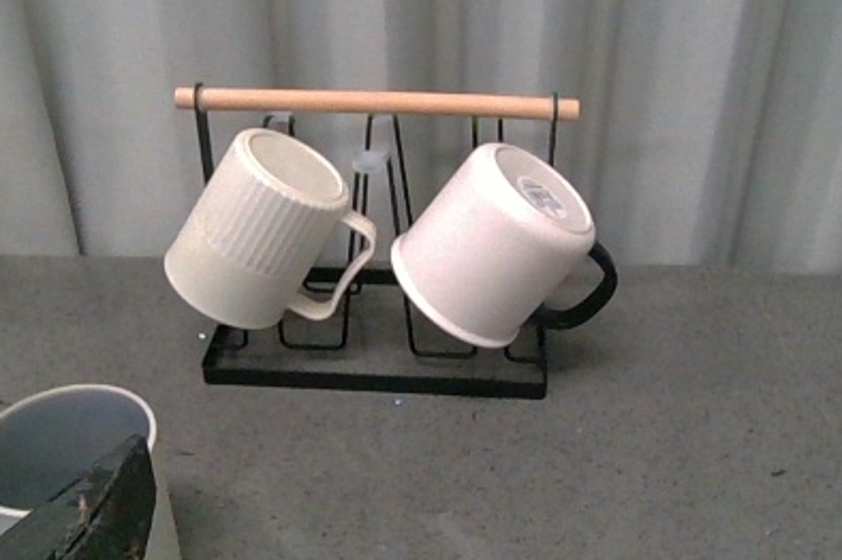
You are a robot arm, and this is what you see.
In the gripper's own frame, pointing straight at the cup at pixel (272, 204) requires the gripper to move down.
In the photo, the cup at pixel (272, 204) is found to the left of the gripper.
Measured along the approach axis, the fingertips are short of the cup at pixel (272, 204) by 350 mm.
